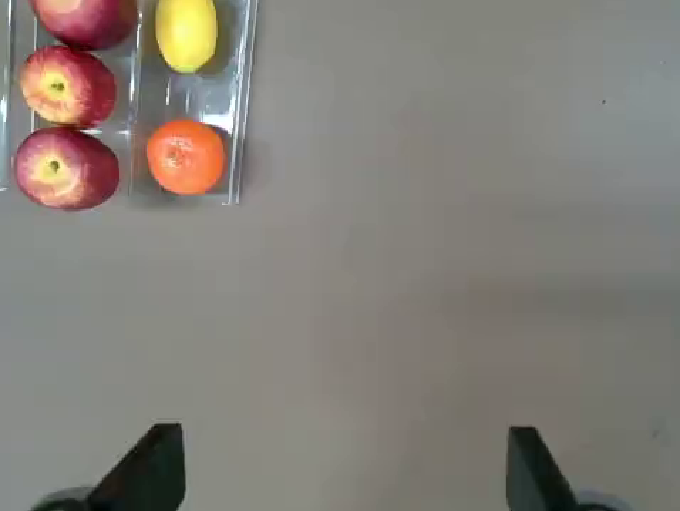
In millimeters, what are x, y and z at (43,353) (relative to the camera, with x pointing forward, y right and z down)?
(689, -358, 119)

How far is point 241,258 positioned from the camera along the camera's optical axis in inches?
25.43

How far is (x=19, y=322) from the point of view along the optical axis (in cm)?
68.4

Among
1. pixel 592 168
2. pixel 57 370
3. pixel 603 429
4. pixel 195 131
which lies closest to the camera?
pixel 195 131

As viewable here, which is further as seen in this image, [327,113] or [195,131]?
[327,113]

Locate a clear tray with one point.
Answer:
[236, 141]

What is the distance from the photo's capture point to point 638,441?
2.101ft

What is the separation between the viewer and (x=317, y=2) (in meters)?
0.589

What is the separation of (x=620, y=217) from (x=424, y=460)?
14.55 inches

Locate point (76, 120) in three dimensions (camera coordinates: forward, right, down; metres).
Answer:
(0.492, -0.228, -0.117)

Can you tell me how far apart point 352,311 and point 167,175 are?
0.250 metres

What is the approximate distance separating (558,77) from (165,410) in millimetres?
598

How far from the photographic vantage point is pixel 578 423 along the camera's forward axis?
0.644 metres

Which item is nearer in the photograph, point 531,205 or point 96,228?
point 531,205

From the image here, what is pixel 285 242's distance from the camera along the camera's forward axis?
638 mm

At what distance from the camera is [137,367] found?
0.682 metres

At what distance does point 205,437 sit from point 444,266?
0.360 metres

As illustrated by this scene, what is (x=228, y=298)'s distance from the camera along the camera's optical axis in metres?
0.656
